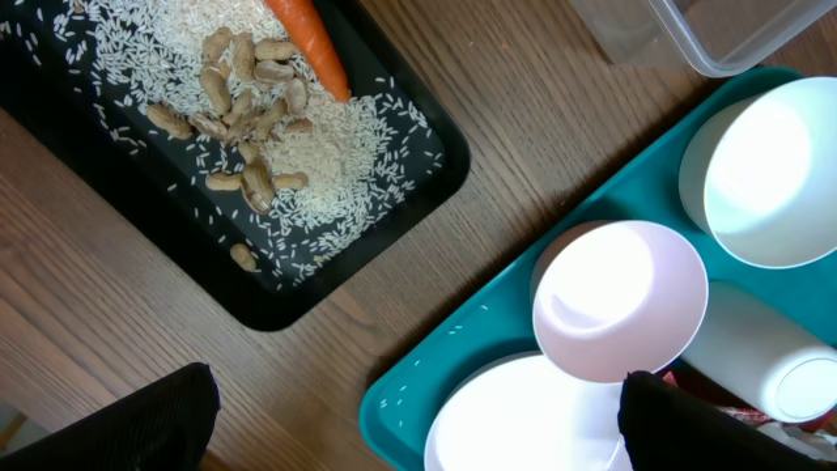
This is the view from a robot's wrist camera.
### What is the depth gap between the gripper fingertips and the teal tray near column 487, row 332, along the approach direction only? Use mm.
Close to 197 millimetres.

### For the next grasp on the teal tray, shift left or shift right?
Easy: right.

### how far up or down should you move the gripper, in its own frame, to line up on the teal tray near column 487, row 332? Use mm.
It's 144 millimetres down.

